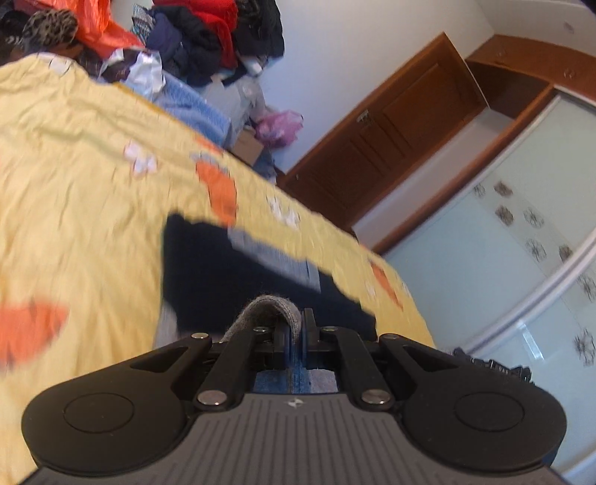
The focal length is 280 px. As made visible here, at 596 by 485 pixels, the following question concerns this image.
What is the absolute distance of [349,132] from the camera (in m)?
2.248

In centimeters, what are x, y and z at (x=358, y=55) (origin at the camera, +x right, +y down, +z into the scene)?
(51.6, -157.4, 183.4)

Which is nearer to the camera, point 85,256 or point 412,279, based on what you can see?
point 85,256

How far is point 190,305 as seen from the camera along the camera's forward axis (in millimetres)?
268

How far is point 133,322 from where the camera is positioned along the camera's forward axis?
217mm

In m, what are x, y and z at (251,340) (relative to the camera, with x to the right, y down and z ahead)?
(-0.015, 0.032, 0.093)

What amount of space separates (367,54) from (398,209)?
147.3 cm

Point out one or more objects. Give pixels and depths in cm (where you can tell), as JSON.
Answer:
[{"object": "yellow quilt", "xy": [93, 194], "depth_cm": 25.3}, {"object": "wooden door", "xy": [391, 149], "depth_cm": 239.5}, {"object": "dark navy band", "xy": [224, 276]}]

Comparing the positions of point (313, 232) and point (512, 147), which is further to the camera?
point (512, 147)

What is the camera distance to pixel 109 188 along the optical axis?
0.912 ft

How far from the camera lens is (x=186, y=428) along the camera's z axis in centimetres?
4.7

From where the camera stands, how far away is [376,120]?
2191 millimetres

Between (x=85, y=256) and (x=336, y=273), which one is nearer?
(x=85, y=256)

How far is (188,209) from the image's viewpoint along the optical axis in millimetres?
382

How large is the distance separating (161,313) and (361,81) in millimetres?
2380

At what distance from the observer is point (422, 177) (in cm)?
245.9

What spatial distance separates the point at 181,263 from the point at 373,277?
61.9 centimetres

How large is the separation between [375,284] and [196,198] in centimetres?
55.4
